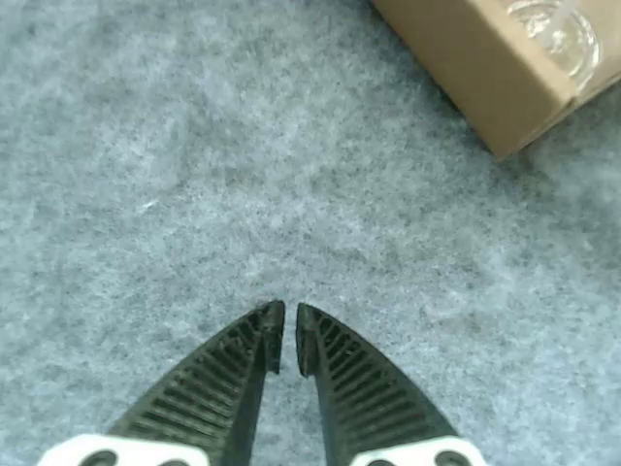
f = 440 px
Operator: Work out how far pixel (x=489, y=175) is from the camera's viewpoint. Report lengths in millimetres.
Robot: roughly 141 mm
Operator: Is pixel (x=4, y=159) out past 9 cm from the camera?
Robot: yes
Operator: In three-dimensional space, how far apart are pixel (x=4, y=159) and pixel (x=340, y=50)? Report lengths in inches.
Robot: roughly 4.7 in
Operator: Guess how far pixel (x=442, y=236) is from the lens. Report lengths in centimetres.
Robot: roughly 13.9 cm
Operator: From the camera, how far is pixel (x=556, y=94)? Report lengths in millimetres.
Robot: roughly 102 mm
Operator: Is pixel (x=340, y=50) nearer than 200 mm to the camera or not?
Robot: yes
